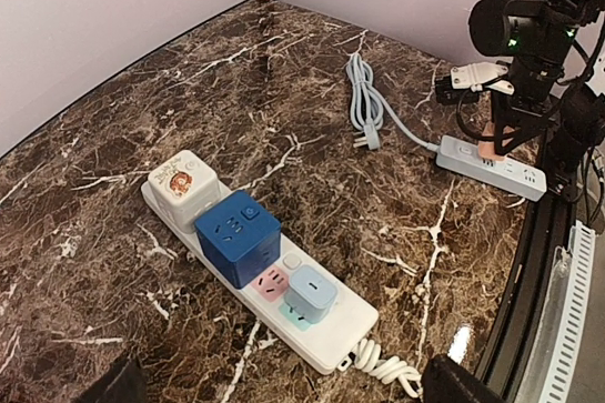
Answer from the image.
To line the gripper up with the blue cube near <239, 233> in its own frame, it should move 40 mm left and 90 mm down.
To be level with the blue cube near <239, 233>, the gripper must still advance 221 mm.
